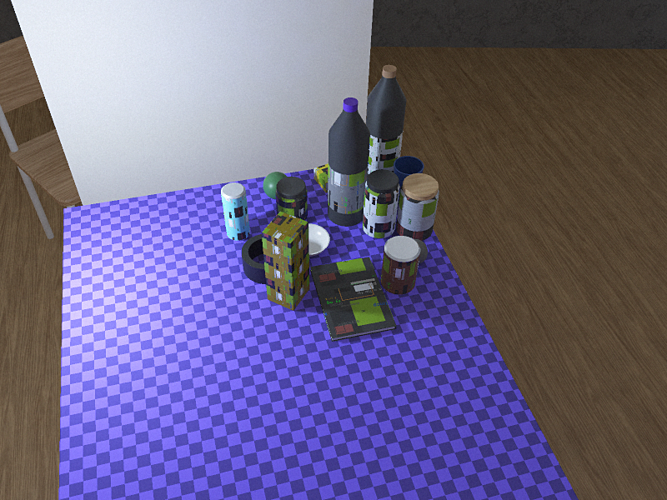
Operator: Range to the spot at pixel (x=438, y=479)? (Unit: m) Leave out the unit.
Robot: 1.10
Operator: Range to the can @ (x=400, y=264)? (Unit: m) Leave out the unit.
Robot: 1.31
Operator: Range to the jar @ (x=417, y=206)? (Unit: m) Leave out the unit.
Robot: 1.41
Operator: Range to the spot at pixel (x=285, y=165)? (Unit: m) Leave out the unit.
Robot: 1.98
Operator: Range to the spot at pixel (x=382, y=118)? (Unit: m) Leave out the unit.
Robot: 1.47
